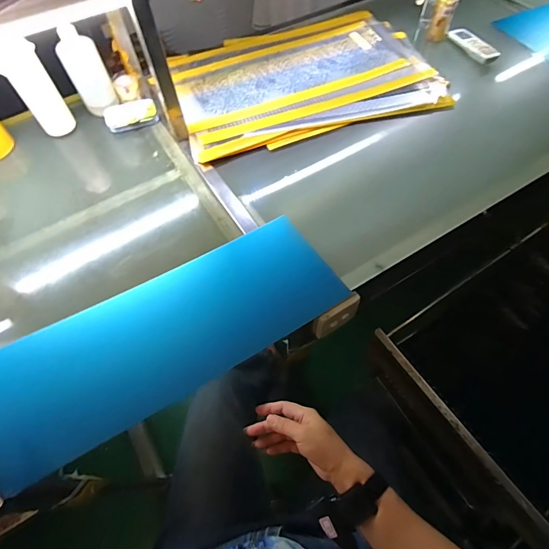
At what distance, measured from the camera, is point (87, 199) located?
740 mm

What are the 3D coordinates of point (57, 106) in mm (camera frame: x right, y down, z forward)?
(-465, -357, 784)

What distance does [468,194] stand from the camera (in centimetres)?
72.2

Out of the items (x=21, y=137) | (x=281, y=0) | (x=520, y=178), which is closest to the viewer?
(x=520, y=178)

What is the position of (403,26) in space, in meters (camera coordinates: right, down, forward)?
(0.375, -0.717, 1.035)

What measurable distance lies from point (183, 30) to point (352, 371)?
158.8 cm

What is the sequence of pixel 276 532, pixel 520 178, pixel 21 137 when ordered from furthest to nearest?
pixel 21 137, pixel 520 178, pixel 276 532

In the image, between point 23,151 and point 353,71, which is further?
point 353,71

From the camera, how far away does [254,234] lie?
0.654m

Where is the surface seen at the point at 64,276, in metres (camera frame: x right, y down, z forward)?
(-0.528, 0.009, 0.905)

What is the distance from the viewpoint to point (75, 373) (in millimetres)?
515

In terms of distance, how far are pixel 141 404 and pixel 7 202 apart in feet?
1.888

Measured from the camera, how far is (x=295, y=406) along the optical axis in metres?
0.501

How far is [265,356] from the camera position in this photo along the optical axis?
1015mm

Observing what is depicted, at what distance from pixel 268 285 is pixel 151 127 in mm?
476

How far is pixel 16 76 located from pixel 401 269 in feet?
2.882

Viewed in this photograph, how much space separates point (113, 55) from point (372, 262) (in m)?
0.805

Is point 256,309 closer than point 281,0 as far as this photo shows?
Yes

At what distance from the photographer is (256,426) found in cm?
49.7

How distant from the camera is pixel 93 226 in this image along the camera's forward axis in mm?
707

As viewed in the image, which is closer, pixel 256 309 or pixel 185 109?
pixel 256 309

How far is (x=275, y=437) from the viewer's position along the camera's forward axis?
1.649ft

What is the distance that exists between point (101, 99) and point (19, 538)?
1.061 metres
